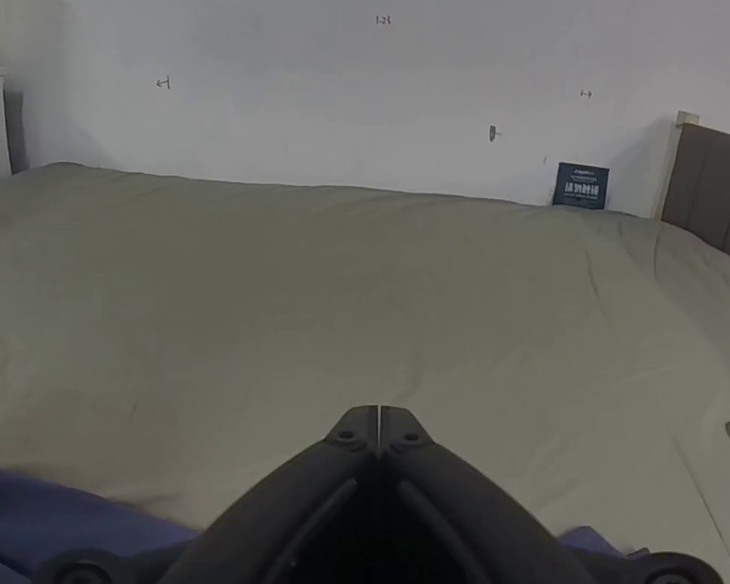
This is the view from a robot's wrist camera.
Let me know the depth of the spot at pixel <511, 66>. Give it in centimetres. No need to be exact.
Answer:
It's roughly 101 centimetres from the lens.
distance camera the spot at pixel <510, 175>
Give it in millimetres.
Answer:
The camera is 1164 millimetres from the spot at pixel <510, 175>.
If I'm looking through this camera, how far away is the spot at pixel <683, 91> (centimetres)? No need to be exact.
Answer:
Roughly 99 centimetres from the viewpoint.
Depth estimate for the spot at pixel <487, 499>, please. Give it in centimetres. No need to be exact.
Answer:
Roughly 7 centimetres.
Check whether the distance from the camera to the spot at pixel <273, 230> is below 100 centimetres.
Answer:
yes
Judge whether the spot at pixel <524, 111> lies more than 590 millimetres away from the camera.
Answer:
yes
